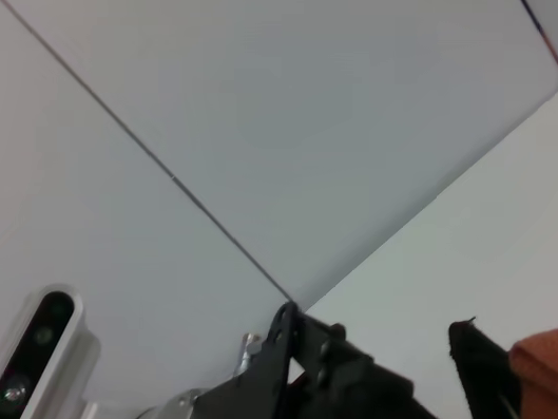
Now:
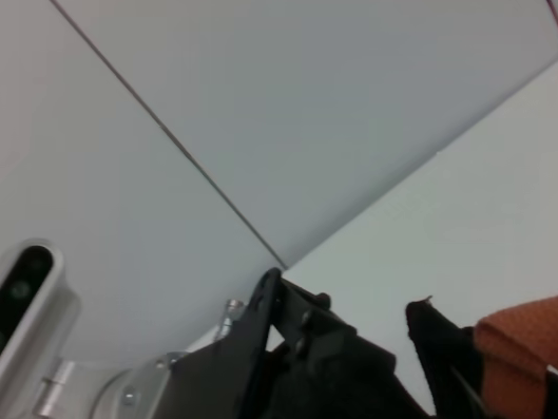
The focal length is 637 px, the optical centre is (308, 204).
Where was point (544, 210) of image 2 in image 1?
[554, 236]
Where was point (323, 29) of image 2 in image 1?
[325, 74]
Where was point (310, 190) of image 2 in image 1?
[323, 231]
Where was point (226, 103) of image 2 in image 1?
[236, 151]
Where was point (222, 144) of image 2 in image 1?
[234, 190]
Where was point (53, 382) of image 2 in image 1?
out of view
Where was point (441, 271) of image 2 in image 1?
[457, 303]
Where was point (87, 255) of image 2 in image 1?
[107, 308]
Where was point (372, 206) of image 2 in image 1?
[385, 243]
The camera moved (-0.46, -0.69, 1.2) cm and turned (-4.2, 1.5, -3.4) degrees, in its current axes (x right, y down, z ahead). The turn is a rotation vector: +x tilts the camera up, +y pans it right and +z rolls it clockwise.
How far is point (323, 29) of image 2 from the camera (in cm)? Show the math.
Same point in image 1: (325, 74)
Lens distortion: small
Without the rotation = (325, 74) rotated by (4.2, -1.5, 3.4) degrees = (318, 25)
Shift in x = 318 - 323 = -5 px, too small to triangulate
Estimated depth ≈ 63.1 cm
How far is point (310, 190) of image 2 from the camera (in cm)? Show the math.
Same point in image 1: (323, 231)
Lens distortion: small
Without the rotation = (323, 231) rotated by (4.2, -1.5, 3.4) degrees = (306, 185)
Shift in y = 185 - 190 = -5 px, too small to triangulate
Estimated depth ≈ 70.0 cm
